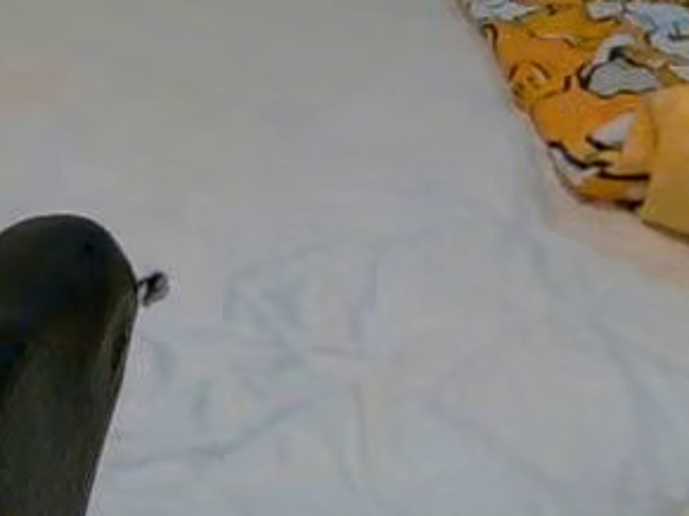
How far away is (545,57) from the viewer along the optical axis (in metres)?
0.864

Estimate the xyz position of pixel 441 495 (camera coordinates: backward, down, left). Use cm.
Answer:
(-38.6, 9.3, -3.8)

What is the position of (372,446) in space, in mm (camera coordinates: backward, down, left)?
(-404, 77, -12)

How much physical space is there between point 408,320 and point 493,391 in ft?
0.209

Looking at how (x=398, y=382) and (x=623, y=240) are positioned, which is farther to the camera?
(x=623, y=240)

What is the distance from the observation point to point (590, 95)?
29.97 inches

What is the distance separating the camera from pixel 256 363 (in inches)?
17.44

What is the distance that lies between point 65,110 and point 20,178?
0.396 ft

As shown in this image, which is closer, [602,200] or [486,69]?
[602,200]

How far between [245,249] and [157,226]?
5.5 centimetres

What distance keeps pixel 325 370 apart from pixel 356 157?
25.3 centimetres

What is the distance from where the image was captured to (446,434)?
0.415 meters

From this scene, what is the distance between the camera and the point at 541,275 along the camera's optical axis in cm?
53.7

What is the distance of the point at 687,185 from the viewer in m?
0.559

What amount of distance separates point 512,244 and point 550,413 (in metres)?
0.154

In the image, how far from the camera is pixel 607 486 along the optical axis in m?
0.400

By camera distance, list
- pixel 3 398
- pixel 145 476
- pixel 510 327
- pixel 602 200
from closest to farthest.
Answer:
1. pixel 3 398
2. pixel 145 476
3. pixel 510 327
4. pixel 602 200

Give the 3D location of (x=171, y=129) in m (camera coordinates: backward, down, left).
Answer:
(-0.680, -0.091, 0.122)

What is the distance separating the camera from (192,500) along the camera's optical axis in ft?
1.211

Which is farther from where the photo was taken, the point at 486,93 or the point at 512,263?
the point at 486,93

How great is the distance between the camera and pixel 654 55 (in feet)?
3.038

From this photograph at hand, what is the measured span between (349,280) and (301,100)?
28.1 centimetres

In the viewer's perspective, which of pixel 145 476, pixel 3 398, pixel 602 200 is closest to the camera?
pixel 3 398
